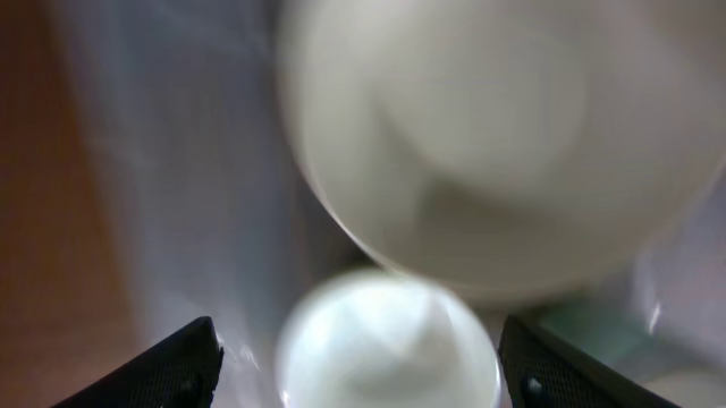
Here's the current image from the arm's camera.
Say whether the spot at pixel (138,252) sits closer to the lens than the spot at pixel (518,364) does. no
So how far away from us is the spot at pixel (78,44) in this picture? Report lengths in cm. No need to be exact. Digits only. 27
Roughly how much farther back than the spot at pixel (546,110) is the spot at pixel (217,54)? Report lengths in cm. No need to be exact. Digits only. 5
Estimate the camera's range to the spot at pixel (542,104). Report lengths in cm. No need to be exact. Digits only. 22
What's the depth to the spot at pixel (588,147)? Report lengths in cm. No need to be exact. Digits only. 22
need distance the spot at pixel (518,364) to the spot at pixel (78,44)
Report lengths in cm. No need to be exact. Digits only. 35
